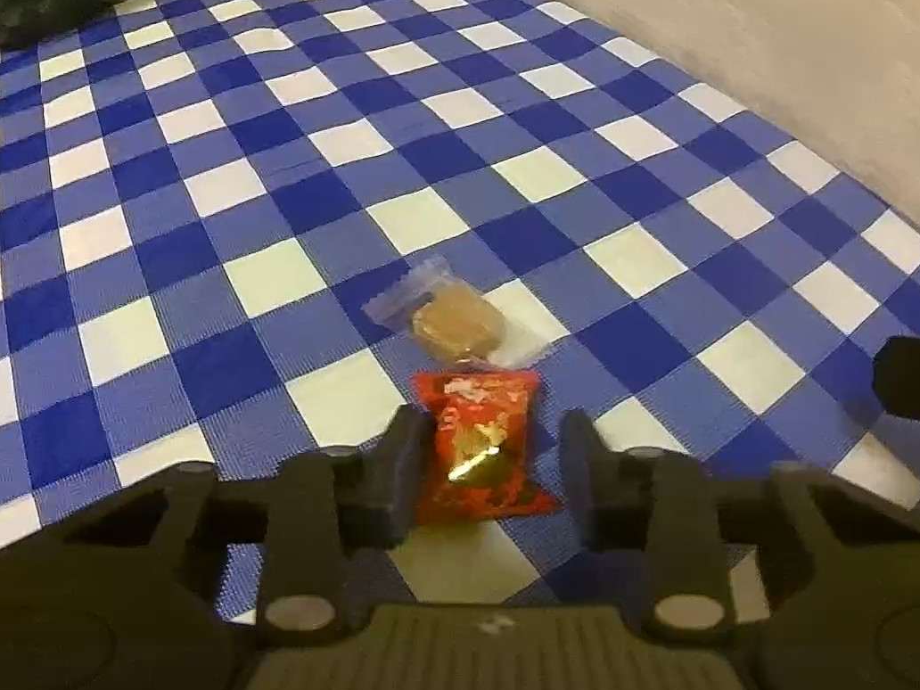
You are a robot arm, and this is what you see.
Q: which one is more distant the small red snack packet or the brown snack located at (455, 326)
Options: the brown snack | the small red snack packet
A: the brown snack
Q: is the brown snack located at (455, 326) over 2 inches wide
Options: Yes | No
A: No
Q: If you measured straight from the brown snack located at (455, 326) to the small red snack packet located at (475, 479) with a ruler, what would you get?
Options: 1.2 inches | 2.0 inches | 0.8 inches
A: 2.0 inches
